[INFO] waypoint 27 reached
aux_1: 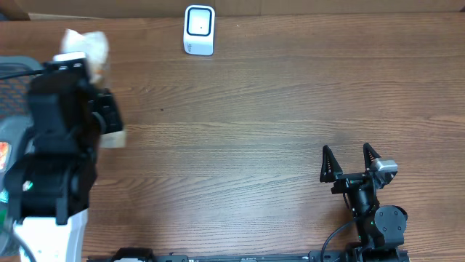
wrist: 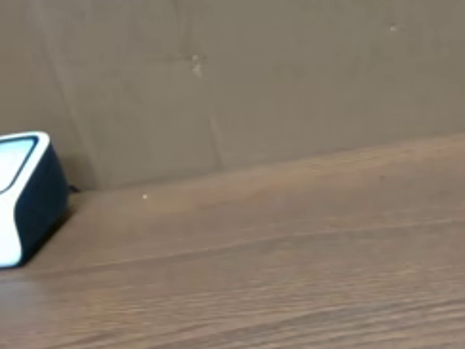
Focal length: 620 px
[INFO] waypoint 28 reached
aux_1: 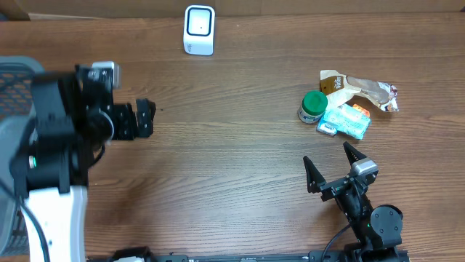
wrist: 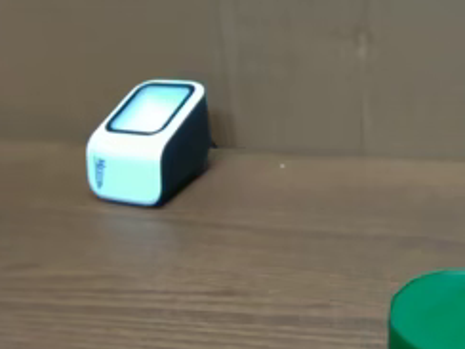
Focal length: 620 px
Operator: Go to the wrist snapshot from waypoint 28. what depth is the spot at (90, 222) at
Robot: 585 millimetres
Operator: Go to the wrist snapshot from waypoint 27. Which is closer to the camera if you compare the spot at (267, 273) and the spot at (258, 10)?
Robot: The spot at (267, 273)
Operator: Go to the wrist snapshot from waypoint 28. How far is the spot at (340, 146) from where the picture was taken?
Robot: 651 millimetres
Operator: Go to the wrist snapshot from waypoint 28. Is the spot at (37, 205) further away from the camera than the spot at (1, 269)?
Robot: Yes
